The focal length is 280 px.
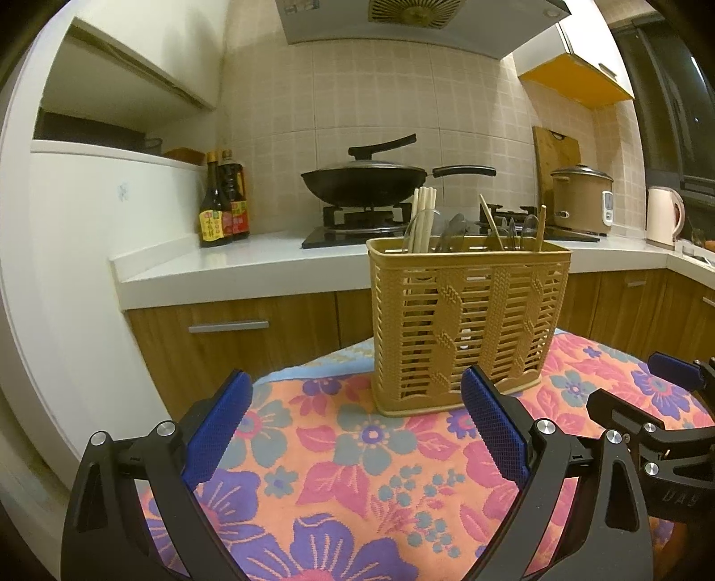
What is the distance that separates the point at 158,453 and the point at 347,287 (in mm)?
340

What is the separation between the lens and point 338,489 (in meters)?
0.160

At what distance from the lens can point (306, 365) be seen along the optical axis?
1.010 ft

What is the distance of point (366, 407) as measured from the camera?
242mm

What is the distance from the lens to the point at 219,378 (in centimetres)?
43.6

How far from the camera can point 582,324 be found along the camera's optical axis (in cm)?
48.4

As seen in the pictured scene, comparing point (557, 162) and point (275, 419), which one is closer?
point (275, 419)

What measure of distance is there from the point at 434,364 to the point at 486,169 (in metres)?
0.612

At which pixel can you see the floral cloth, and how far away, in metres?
(340, 469), 0.176 metres

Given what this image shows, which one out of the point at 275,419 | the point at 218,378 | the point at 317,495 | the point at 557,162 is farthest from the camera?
the point at 557,162

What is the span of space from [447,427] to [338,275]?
24.3 cm

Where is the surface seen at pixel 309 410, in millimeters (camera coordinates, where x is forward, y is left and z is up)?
(240, 46, -107)

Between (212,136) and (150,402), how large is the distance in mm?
868

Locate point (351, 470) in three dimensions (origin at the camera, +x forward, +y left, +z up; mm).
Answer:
(175, 5, -130)

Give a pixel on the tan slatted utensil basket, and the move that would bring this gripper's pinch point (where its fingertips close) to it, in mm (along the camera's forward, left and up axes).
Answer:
[465,326], offset (70, -84, 12)

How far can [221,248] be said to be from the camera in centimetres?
60.9

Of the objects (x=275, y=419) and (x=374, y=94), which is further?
(x=374, y=94)

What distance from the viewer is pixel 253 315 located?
0.399m

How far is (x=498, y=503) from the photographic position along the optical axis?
0.424 ft
